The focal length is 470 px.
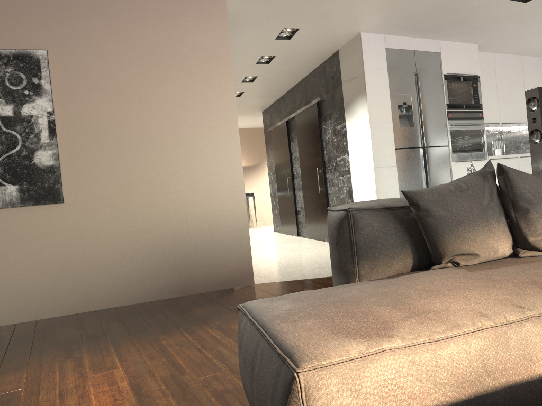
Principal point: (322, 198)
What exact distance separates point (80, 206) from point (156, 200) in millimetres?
558

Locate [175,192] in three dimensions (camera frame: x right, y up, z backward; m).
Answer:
(-1.21, 0.05, -3.85)

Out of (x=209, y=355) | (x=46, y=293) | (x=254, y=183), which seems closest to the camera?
(x=209, y=355)

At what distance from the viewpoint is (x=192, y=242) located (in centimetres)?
389

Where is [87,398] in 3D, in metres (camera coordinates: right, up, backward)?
(-0.97, -0.82, -1.92)

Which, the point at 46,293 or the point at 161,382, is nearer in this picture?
the point at 161,382

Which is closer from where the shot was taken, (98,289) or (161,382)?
(161,382)

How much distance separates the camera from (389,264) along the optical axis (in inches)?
73.2

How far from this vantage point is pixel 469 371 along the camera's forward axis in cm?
112

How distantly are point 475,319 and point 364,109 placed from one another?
14.4 feet

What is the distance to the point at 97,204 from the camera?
12.0 ft

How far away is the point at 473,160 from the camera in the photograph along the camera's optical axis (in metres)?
6.07

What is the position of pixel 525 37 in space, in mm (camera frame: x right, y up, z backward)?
(2663, 2113, -6100)

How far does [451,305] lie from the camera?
4.21 ft

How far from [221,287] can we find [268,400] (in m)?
2.93

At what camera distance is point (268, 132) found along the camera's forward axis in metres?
9.38

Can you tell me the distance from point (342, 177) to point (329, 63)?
1.51 meters

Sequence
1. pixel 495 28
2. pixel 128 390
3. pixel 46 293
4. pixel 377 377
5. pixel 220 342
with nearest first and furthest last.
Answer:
pixel 377 377 → pixel 128 390 → pixel 220 342 → pixel 46 293 → pixel 495 28

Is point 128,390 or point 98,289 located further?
point 98,289

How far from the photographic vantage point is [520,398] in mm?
1164

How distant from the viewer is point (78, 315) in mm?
3510

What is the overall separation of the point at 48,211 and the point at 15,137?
0.59 m

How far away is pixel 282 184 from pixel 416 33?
158 inches
